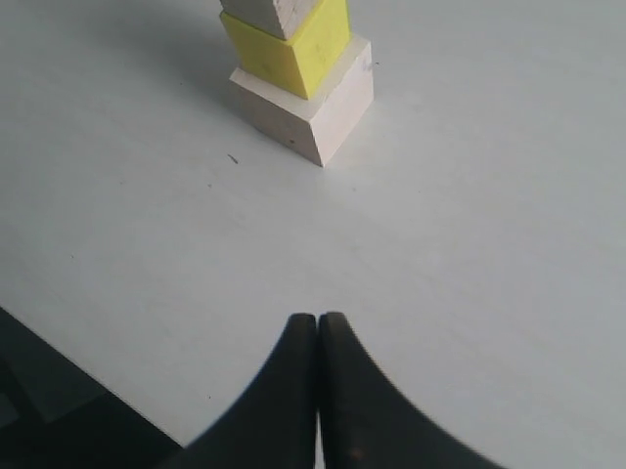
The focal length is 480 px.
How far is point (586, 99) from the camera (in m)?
0.405
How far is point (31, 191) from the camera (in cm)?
46.1
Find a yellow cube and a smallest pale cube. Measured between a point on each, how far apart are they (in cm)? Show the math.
Yellow cube: pixel (294, 63), depth: about 31.6 cm
Smallest pale cube: pixel (314, 126), depth: about 35.9 cm
Offset in the image plane: about 3.5 cm
Depth offset = 35.9 - 31.6 = 4.3 cm
Straight-line distance = sqrt(offset in the image plane^2 + depth offset^2) = sqrt(3.5^2 + 4.3^2) = 5.5 cm
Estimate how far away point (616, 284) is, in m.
0.353
